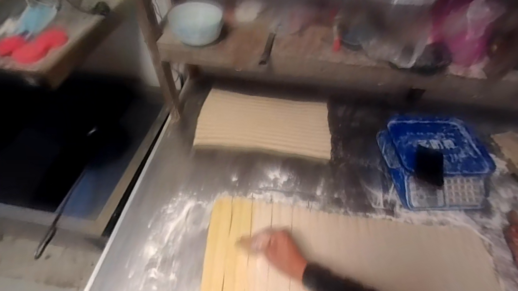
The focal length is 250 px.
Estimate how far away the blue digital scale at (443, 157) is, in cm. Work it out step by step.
Edge pixels: (384, 162), (495, 163)
Actual size: about 38.0 cm
Apparent size = sqrt((495 - 384)^2 + (163 - 162)^2) = 111 px
Distance from the camera = focal length * actual size / apparent size = 250 * 38.0 / 111 = 85.6 cm
